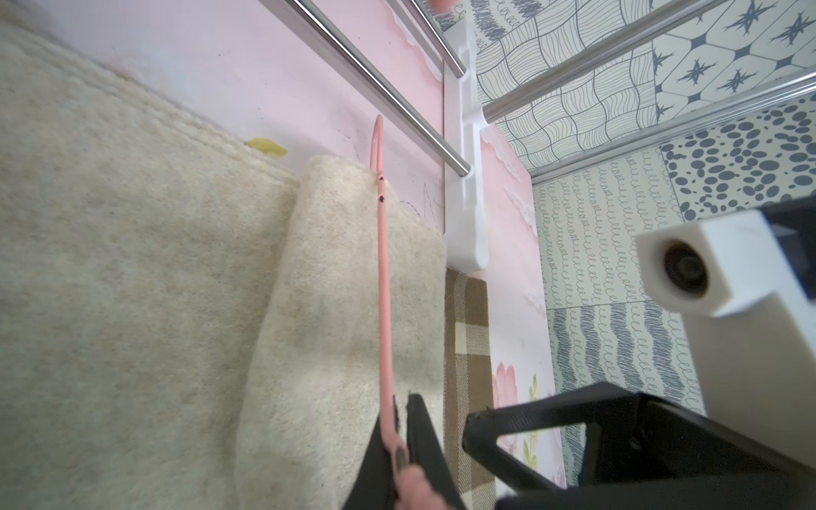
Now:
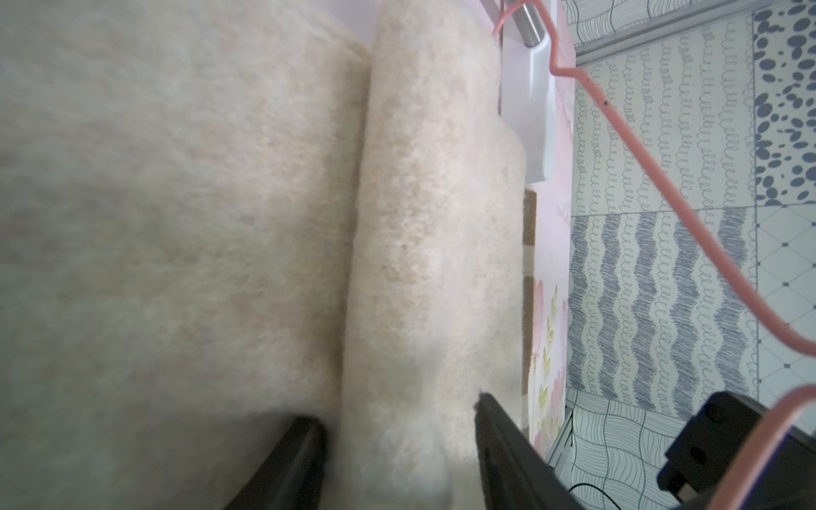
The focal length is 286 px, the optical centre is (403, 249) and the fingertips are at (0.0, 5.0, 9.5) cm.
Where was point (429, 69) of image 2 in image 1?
[320, 199]
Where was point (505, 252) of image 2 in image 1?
[417, 314]
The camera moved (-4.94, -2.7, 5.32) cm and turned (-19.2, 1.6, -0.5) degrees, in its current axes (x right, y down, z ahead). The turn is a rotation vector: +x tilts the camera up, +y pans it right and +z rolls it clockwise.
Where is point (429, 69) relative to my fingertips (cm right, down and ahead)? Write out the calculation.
Match in image 1: (320, 199)
Lens distortion: small
Without the rotation = (320, 199) rotated by (19.2, -1.6, 0.5) degrees = (301, 88)
Disparity in x = 301 - 429 = -128 px
Pixels from centre = 301 - 403 = -102 px
Depth = (focal length × move right - pixels from centre × move ahead) / disparity = (286 × (-4.94) - (-102) × 5.32) / (-128) = (-1412.84 - (-542.64)) / (-128) = -870.2 / (-128) = 6.8 cm
Right of the camera ≈ 0.6 cm
Down from the camera ≈ -4.0 cm
Offset = (right, down, depth) - fingertips = (0.6, -4.0, 6.8) - (0.0, 5.0, 9.5) = (0.6, -9.0, -2.7) cm
Between the fingers? no
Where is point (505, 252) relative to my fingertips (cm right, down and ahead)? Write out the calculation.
Match in image 1: (417, 314)
Lens distortion: small
Without the rotation = (417, 314) rotated by (19.2, -1.6, 0.5) degrees = (409, 217)
Disparity in x = 409 - 505 = -96 px
Pixels from centre = 409 - 403 = 6 px
Depth = (focal length × move right - pixels from centre × move ahead) / disparity = (286 × (-4.94) - 6 × 5.32) / (-96) = (-1412.84 - 31.92) / (-96) = -1444.76 / (-96) = 15.0 cm
Right of the camera = (x - centre x) × depth / focal length = (505 - 403) × 15.0 / 286 = 5.3 cm
Down from the camera = (y - centre y) × depth / focal length = (252 - 249) × 15.0 / 286 = 0.2 cm
Offset = (right, down, depth) - fingertips = (5.3, 0.2, 15.0) - (0.0, 5.0, 9.5) = (5.3, -4.8, 5.5) cm
Between the fingers? no
